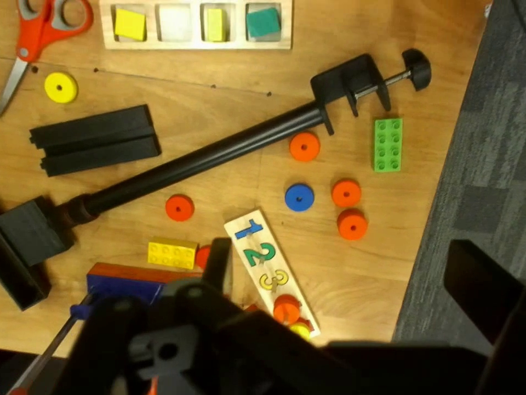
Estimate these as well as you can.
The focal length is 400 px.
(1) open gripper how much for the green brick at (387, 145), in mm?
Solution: Around 35 mm, I'd say.
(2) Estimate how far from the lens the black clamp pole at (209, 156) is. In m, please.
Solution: I'd say 0.477 m.
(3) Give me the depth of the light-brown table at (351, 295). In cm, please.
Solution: Estimated at 57.9 cm.
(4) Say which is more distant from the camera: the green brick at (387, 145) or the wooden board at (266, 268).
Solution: It would be the wooden board.
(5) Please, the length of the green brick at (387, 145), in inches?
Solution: Around 2.5 in long.
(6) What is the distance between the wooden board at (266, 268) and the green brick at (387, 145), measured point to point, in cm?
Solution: approx 23.0 cm
